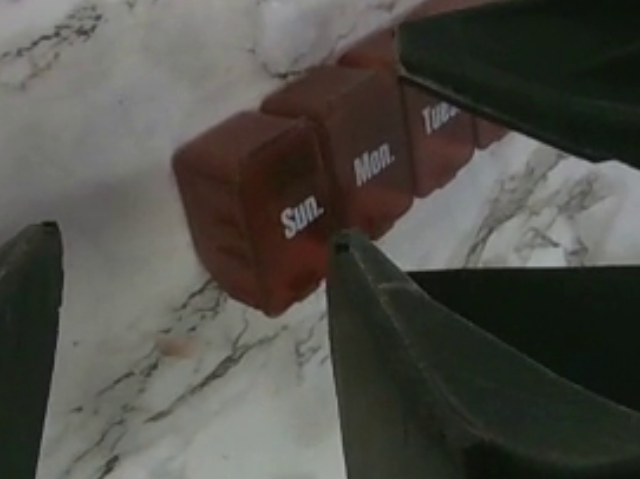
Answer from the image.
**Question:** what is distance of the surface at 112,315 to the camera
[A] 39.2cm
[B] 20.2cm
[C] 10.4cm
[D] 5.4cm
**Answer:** [B] 20.2cm

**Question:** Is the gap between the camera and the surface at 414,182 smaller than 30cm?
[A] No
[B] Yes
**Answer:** [B] Yes

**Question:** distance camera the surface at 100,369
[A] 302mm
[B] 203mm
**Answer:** [B] 203mm

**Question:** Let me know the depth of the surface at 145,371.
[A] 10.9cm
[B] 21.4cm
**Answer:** [B] 21.4cm

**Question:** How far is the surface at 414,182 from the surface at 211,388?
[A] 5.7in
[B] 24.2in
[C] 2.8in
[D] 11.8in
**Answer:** [C] 2.8in

